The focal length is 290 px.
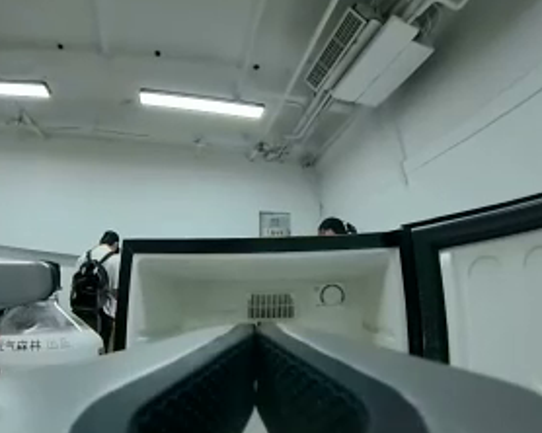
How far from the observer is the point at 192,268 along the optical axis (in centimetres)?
45.1

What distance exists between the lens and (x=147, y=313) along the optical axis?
0.42 meters

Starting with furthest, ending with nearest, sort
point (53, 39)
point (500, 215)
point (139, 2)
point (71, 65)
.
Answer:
point (71, 65)
point (53, 39)
point (139, 2)
point (500, 215)

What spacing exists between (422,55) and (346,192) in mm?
2004

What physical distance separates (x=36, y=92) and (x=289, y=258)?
124.80 inches

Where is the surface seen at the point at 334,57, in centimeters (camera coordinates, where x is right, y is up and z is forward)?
(54.8, 132.3, 223.1)

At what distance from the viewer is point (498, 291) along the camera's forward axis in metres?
0.27

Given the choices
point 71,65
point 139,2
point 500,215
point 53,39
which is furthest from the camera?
point 71,65

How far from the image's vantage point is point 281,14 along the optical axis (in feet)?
7.72

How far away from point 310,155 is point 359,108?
123.1 cm

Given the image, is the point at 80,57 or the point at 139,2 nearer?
the point at 139,2

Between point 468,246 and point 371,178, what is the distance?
3186 mm

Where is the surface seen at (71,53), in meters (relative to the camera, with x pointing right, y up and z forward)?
(-2.148, 1.691, 2.462)

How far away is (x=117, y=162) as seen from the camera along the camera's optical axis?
3.73 metres

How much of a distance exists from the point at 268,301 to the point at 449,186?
7.544 feet

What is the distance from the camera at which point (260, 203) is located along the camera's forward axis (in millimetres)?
4250

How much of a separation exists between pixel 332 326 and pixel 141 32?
10.048ft

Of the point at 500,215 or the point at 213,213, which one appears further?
the point at 213,213

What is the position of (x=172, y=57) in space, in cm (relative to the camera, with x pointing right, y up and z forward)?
(-105.6, 168.6, 276.3)

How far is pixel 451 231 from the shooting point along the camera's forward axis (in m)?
0.31

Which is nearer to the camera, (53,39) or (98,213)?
(53,39)

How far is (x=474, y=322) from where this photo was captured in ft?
0.93

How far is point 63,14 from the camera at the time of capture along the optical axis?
2043mm
